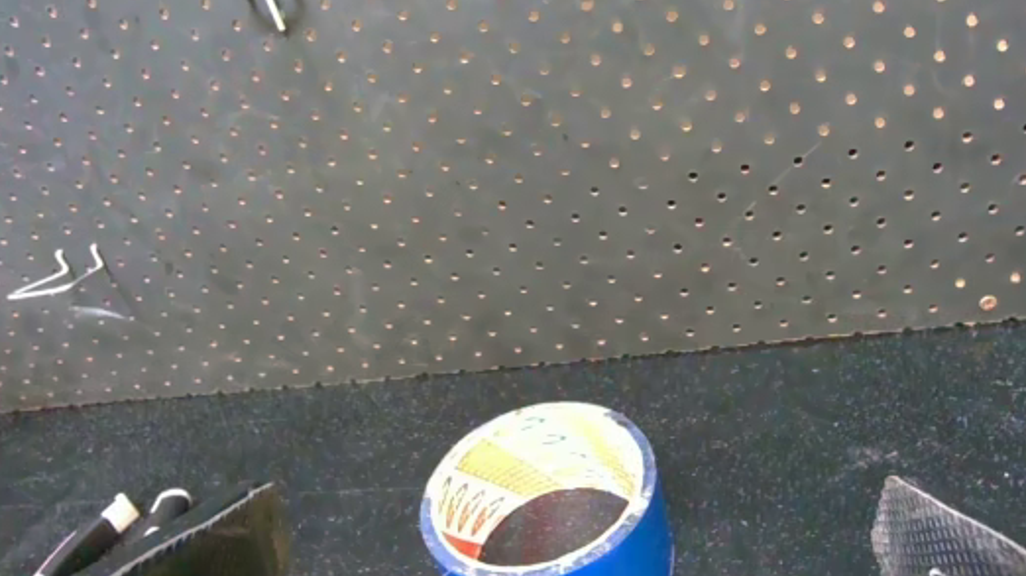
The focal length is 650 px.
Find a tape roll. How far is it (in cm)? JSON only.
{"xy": [541, 519], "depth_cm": 28.6}
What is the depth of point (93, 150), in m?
0.377
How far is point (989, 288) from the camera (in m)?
0.330
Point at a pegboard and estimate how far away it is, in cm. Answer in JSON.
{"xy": [708, 140], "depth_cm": 31.8}
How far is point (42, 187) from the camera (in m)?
0.393
